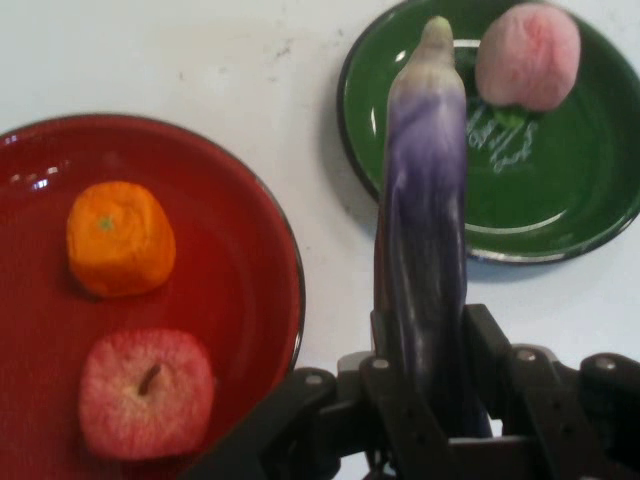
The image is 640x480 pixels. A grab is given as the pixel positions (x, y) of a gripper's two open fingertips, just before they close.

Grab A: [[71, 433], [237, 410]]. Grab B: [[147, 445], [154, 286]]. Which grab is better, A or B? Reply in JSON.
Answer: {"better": "A", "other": "finger_hits_object"}

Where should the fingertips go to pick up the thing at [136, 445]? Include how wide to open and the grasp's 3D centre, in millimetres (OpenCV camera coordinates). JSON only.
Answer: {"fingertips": [[70, 403], [238, 396]], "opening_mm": 86, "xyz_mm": [-87, 85, 321]}

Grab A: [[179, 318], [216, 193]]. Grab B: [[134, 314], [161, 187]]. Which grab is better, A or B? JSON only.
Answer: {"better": "B", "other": "misses"}

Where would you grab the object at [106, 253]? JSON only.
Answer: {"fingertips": [[60, 247], [188, 246]]}

